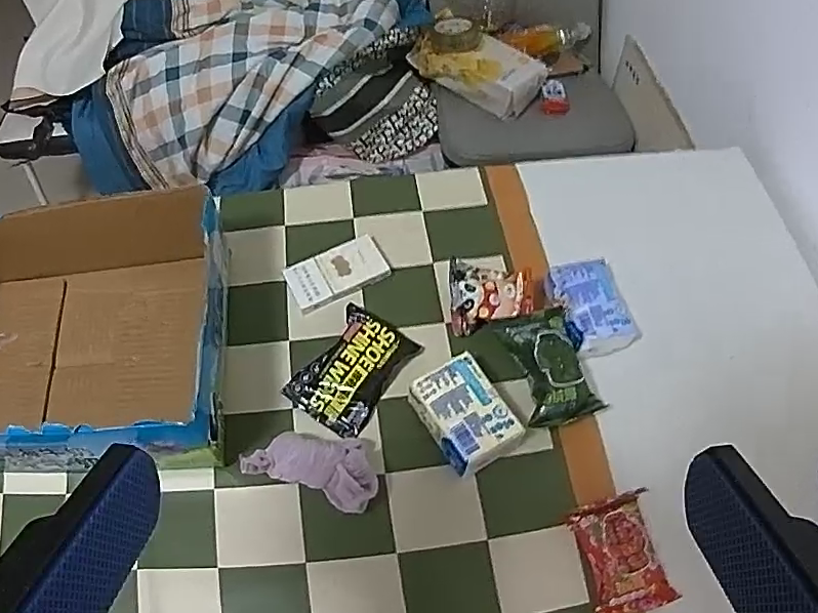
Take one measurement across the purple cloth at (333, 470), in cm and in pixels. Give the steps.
True span ≈ 10.3 cm
Edges: (267, 444), (380, 488)
Span in pixels = √((380 - 267)² + (488 - 444)²) = 121 px
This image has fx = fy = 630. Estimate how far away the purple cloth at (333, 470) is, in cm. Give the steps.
Distance = focal length · true span / span in pixels = 630 · 10.3 / 121 = 53.6 cm
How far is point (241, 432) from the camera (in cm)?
56.0
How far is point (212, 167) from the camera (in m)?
1.18
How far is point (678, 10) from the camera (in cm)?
100.2
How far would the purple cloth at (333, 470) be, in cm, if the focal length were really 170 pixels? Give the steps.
Distance = focal length · true span / span in pixels = 170 · 10.3 / 121 = 14.5 cm
